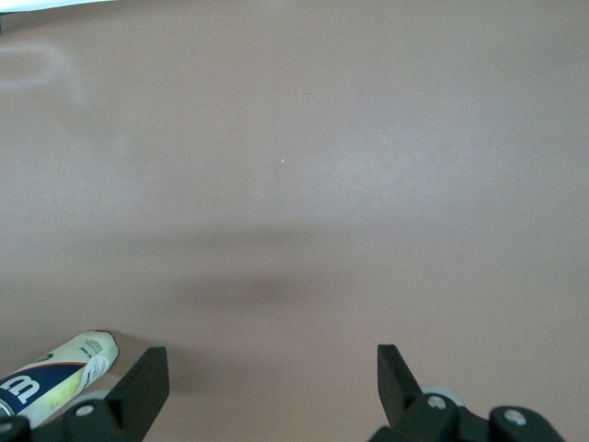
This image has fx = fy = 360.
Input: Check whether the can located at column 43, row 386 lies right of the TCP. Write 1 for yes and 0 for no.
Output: 0
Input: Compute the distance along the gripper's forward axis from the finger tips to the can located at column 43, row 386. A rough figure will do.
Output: 10 in
